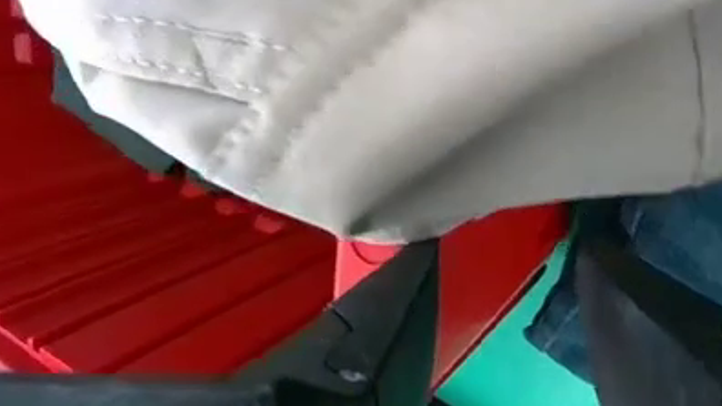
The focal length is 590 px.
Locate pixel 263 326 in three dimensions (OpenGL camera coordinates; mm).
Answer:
(-42, -55, -277)

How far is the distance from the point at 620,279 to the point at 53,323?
253 mm

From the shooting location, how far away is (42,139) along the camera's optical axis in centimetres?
43.1

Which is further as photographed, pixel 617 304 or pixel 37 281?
pixel 37 281

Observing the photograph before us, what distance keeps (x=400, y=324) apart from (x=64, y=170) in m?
0.39

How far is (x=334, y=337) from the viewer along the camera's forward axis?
0.07m

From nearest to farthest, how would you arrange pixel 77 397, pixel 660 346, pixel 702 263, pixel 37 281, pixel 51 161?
pixel 77 397
pixel 660 346
pixel 702 263
pixel 37 281
pixel 51 161

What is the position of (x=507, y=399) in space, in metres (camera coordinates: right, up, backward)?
(0.093, -0.123, -0.368)

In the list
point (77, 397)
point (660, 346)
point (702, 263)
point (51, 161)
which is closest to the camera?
point (77, 397)

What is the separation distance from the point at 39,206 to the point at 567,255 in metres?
0.30

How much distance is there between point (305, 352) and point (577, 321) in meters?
0.21

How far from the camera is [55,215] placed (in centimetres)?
35.8

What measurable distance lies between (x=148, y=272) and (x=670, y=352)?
0.931 ft

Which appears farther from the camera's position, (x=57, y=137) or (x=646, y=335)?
(x=57, y=137)

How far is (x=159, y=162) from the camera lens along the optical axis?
1.314 feet

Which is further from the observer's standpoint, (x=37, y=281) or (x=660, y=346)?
(x=37, y=281)

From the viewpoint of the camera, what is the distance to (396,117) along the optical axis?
83mm

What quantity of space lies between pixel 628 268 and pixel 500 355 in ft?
0.95

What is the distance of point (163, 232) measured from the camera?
0.35 m

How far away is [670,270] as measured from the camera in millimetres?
223

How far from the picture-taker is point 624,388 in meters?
0.08

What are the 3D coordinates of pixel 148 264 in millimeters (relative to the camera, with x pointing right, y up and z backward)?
(-107, -31, -321)

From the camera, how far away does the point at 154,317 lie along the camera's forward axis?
0.918 feet
